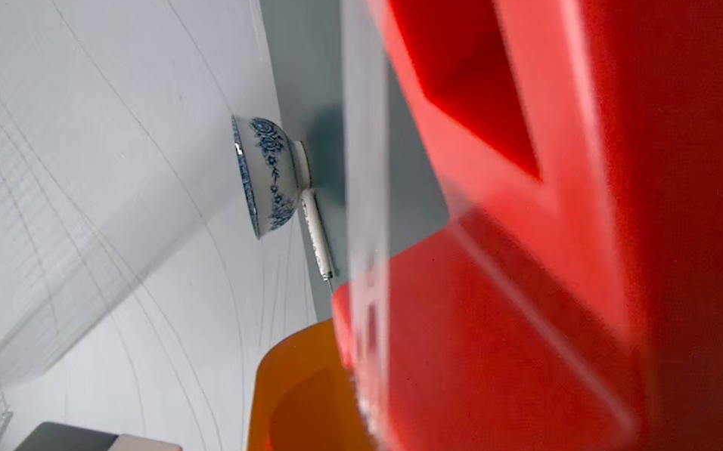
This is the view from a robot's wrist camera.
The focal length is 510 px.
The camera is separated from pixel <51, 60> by 64.3 cm.
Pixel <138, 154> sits 68.5 cm from the camera.
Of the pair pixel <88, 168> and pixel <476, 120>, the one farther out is pixel <88, 168>.
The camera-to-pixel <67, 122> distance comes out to 66.2 cm.
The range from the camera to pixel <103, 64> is 65.4 cm.
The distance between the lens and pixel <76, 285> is 70.5 cm.
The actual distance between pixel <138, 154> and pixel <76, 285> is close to 15.7 cm.
